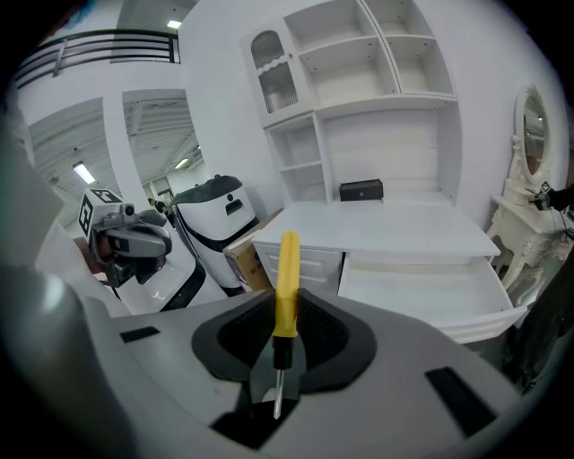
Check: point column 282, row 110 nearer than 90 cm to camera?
yep

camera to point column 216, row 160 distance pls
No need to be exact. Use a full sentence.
Measured from the camera, point column 216, row 160 is 126 cm away.

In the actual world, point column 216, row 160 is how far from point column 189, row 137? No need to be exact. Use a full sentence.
The estimated distance from point column 189, row 137 to point column 216, row 160 is 319 cm.

